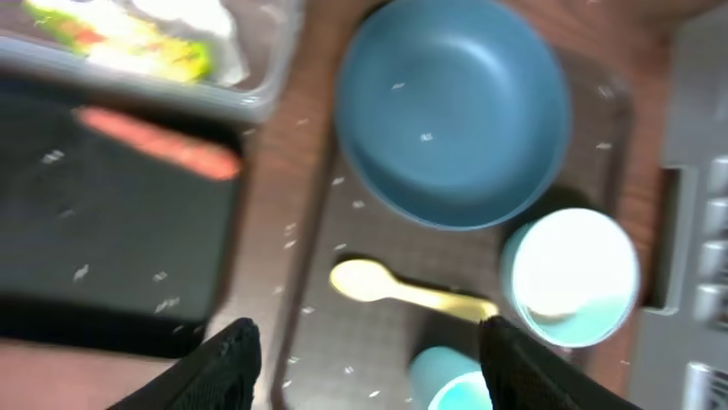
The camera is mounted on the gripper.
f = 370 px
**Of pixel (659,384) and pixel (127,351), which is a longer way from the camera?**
Pixel (659,384).

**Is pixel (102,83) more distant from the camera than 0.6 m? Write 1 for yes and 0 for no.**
0

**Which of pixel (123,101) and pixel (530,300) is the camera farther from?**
Pixel (530,300).

